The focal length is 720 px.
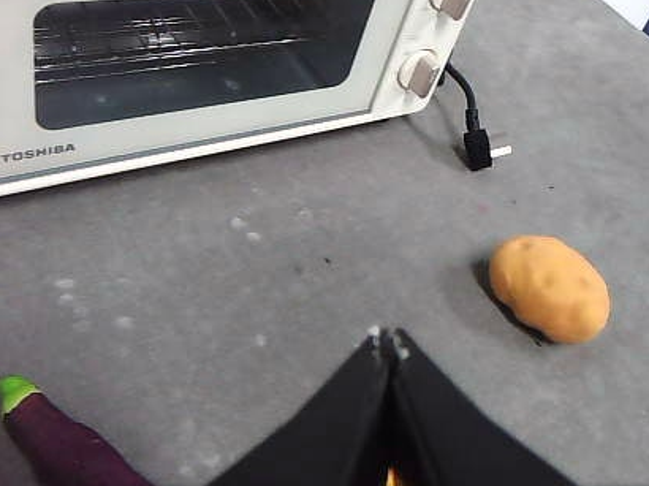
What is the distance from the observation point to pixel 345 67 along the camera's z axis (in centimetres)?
53.3

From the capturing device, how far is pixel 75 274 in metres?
0.463

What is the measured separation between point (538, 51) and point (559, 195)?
0.247 m

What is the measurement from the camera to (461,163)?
633 mm

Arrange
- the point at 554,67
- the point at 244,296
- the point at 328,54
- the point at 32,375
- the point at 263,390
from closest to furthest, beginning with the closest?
the point at 32,375, the point at 263,390, the point at 244,296, the point at 328,54, the point at 554,67

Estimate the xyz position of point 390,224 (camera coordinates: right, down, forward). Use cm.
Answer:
(5.1, -1.5, 56.0)

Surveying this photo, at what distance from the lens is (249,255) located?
50.6 cm

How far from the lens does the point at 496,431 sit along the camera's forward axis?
0.301 ft

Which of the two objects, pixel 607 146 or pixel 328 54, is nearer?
pixel 328 54

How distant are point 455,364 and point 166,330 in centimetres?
19.0

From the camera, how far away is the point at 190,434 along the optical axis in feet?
1.356

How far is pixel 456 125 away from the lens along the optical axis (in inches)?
26.28

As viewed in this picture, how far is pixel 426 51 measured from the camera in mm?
556

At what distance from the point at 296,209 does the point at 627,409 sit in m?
0.279

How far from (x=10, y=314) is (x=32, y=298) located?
1.5cm

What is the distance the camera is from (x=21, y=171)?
45.3 cm

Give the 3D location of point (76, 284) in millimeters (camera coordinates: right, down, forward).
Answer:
(-151, 25, 458)

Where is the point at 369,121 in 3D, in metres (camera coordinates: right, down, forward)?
(0.038, -0.102, 0.596)

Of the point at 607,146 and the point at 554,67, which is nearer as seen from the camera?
the point at 607,146

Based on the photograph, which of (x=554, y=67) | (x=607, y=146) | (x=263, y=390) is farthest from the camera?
(x=554, y=67)

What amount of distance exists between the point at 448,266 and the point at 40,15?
323mm

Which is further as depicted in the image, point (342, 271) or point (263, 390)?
point (342, 271)

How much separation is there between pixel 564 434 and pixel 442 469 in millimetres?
427
